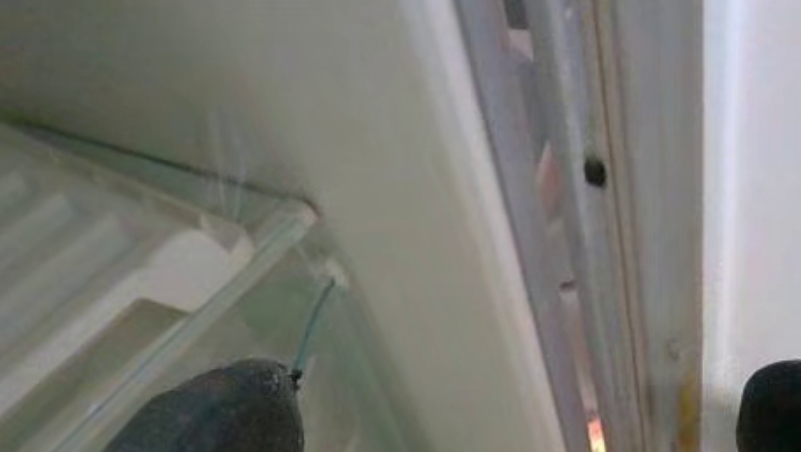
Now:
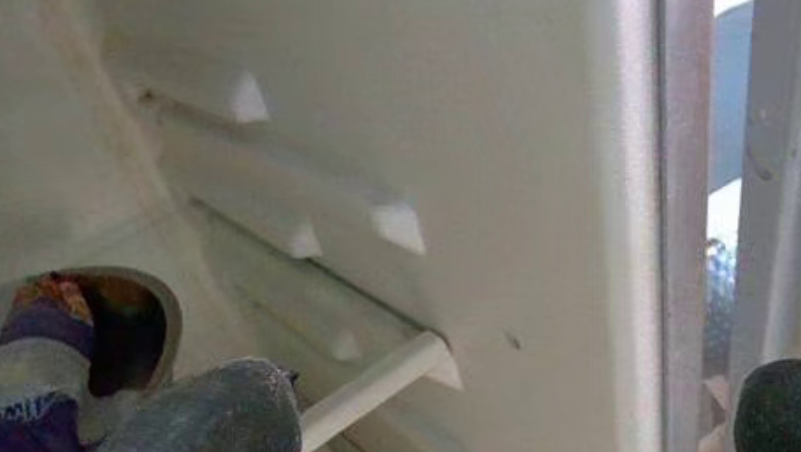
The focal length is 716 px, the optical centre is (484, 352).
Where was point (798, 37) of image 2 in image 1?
out of view
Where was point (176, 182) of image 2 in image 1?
out of view
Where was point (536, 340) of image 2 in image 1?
out of view
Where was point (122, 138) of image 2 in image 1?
out of view
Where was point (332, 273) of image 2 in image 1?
out of view
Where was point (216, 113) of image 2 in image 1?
out of view
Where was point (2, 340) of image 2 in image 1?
out of view
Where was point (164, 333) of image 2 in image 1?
out of view
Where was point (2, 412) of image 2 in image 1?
out of view
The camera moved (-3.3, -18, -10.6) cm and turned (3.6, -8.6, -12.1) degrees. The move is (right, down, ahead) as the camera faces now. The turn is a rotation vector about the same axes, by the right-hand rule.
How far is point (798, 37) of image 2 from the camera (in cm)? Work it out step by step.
In image 1: out of view, so can't triangulate
Depth ≈ 12.6 cm
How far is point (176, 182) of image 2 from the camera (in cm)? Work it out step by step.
In image 1: out of view, so can't triangulate
Depth ≈ 39.1 cm
